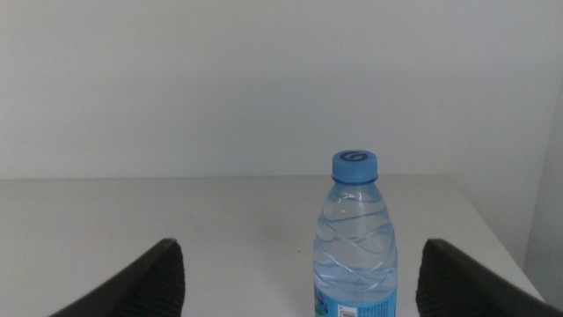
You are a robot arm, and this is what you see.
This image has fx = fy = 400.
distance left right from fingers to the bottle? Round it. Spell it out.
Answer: Four centimetres right
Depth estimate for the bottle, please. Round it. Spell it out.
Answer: Twenty-eight centimetres
